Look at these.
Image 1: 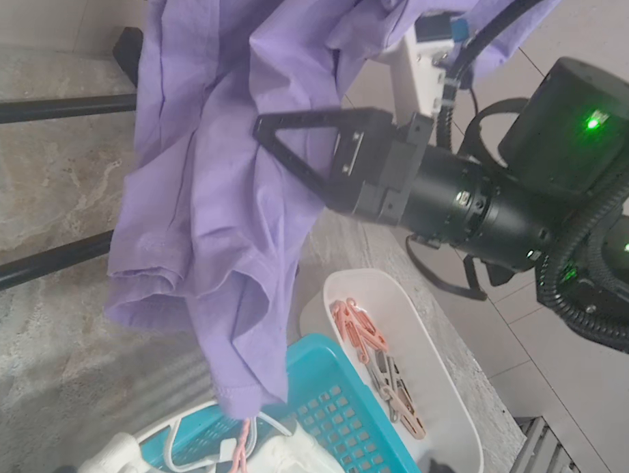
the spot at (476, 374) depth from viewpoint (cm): 76.4
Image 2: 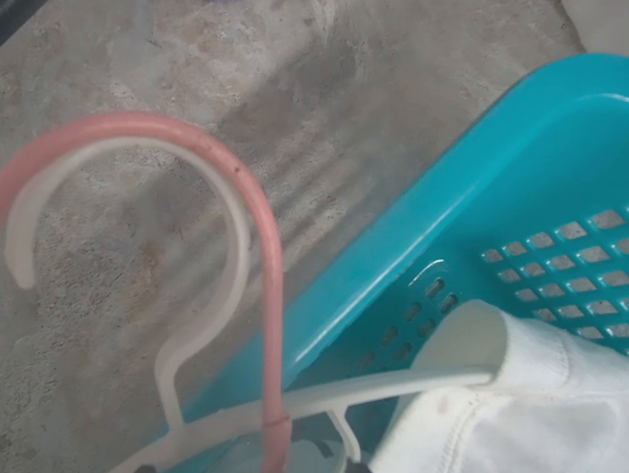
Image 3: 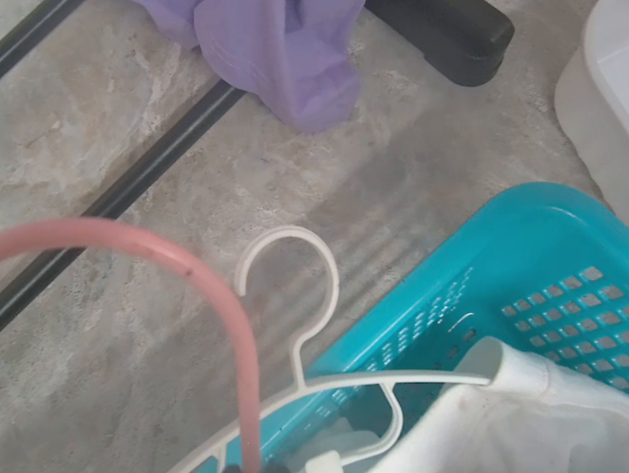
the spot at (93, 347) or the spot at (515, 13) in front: spot at (93, 347)
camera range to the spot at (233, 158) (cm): 32.6
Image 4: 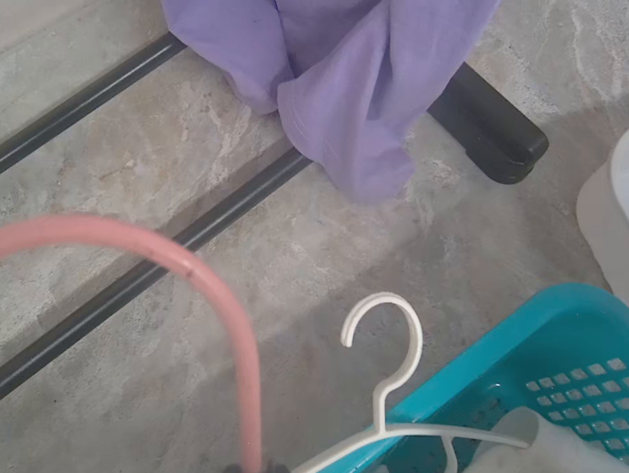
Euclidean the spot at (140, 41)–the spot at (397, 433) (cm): 38.0
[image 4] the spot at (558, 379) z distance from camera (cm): 31.4
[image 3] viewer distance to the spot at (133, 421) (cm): 29.2
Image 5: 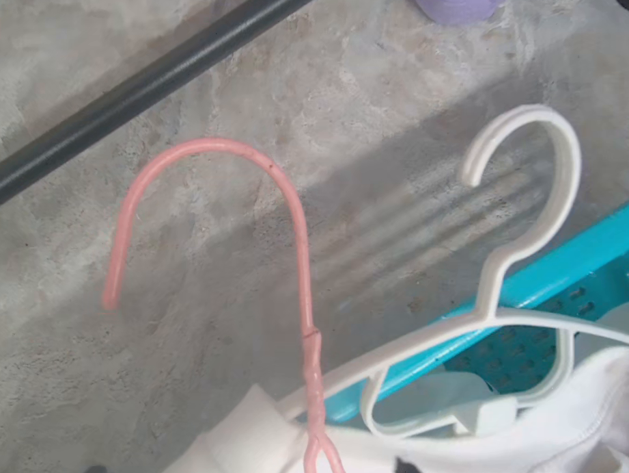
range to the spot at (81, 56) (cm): 25.8
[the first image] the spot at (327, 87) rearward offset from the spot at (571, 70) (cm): 5.9
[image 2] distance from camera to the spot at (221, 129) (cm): 21.2
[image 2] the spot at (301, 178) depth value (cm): 21.7
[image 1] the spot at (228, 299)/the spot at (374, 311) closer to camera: spot at (228, 299)
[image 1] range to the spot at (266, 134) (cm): 28.2
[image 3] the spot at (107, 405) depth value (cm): 29.4
